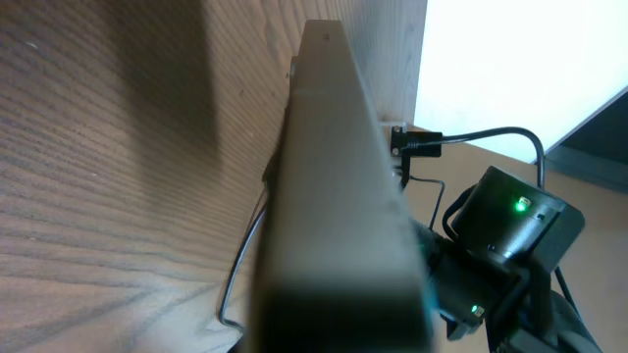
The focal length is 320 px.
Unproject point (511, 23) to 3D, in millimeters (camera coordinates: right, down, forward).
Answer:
(331, -262, 536)

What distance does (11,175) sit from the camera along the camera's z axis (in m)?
0.117

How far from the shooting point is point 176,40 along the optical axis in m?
0.155

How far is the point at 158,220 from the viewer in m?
0.196

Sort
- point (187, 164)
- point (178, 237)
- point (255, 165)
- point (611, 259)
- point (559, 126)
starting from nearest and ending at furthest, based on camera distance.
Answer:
1. point (187, 164)
2. point (178, 237)
3. point (255, 165)
4. point (559, 126)
5. point (611, 259)

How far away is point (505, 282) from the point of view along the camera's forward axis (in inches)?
8.87

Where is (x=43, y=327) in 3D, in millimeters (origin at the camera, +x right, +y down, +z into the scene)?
(-134, 74, 155)

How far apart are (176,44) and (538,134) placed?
89.7 centimetres

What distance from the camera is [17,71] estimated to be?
106mm

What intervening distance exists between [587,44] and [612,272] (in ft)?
2.005

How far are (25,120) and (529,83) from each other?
78.3cm

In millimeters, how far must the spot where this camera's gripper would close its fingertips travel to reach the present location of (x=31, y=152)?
118

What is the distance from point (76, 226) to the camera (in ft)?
0.486

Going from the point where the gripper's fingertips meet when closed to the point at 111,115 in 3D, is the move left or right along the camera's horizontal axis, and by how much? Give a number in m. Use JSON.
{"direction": "left", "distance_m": 0.091}

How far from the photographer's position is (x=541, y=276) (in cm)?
21.5

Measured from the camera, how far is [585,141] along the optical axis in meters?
0.839

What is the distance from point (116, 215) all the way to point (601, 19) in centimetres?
64.8

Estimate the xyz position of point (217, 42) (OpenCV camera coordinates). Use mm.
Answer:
(-56, -76, 179)

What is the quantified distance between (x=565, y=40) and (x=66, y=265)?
0.699 meters

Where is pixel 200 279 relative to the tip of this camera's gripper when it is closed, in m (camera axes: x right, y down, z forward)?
(-0.098, 0.054, 0.174)

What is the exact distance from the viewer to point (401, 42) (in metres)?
0.524

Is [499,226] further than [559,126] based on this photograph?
No

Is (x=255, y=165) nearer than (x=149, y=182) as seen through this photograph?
No

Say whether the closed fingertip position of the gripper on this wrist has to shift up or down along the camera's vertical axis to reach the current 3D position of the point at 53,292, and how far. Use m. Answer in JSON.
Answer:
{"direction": "down", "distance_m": 0.022}

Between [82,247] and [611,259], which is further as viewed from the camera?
[611,259]

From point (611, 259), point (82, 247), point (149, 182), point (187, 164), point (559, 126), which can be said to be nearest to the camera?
point (82, 247)

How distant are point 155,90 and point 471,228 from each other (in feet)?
0.718
